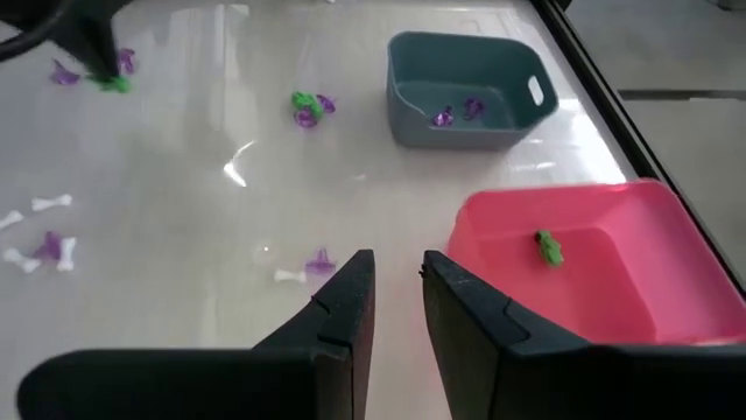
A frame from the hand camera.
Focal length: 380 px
Lining up the fingers on the blue-grey bin at pixel <467, 86> means moving them 0.095 meters right and 0.034 meters up.
The remaining forward travel before the fingers are even with the blue-grey bin at pixel <467, 86> is 0.340 meters.
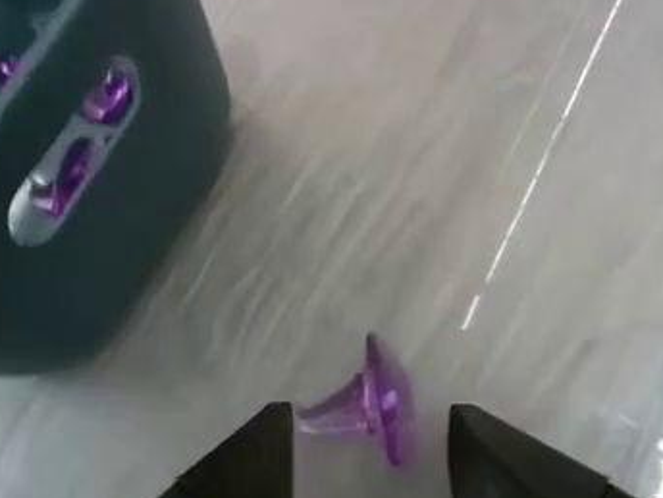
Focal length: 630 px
The remaining forward travel before the fingers are even with the small purple trinket at pixel <367, 404> is 0.008 meters.
